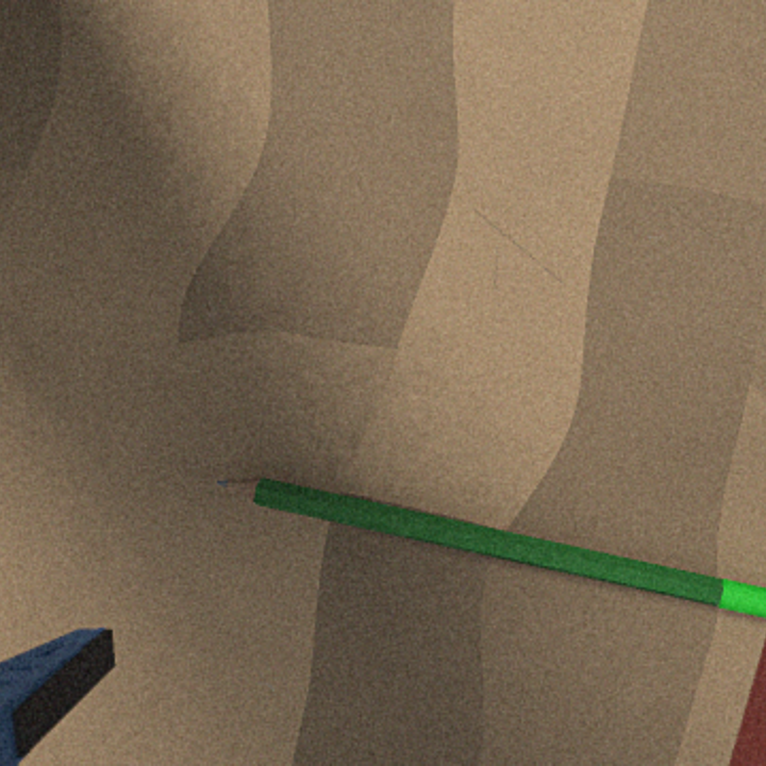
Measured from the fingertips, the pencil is 8.0 cm away.
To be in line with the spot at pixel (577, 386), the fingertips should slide 2.6 cm right.
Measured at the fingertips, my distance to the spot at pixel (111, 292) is 13.9 cm.
